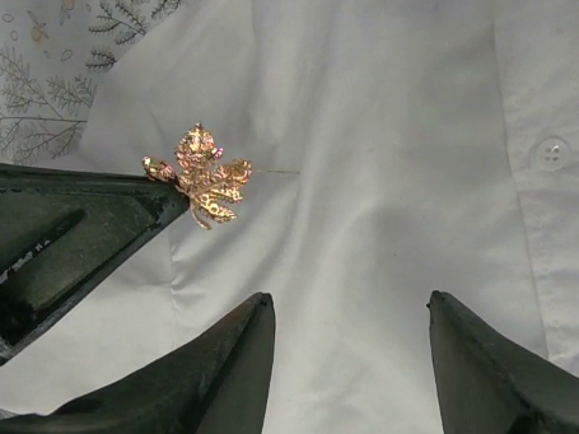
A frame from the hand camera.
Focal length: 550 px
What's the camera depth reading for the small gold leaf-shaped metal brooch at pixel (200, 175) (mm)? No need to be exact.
Close to 220 mm.

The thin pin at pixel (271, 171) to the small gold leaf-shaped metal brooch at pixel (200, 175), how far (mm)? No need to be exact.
~45 mm

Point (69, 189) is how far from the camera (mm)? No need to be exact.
Its depth is about 209 mm.

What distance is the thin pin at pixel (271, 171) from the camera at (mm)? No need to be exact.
Approximately 255 mm.

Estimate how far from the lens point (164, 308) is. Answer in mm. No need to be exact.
The camera is 286 mm from point (164, 308).

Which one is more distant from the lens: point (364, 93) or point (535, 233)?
I think point (364, 93).

